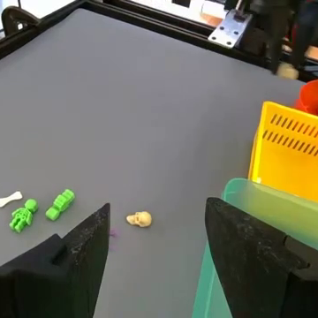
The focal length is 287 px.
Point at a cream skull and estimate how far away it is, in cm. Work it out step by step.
Position in the image: (140, 219)
Edges: (126, 219), (151, 219)
Apparent size = 151 - 126 = 25 px
Actual size ≈ 2.5 cm
Distance from the camera = focal length × actual size / apparent size = 287 × 2.5 / 25 = 28.7 cm
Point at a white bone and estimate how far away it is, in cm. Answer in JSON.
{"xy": [10, 199], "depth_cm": 29.9}
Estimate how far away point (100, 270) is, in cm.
8.8
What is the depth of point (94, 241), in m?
0.079
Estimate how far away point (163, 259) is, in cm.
27.7
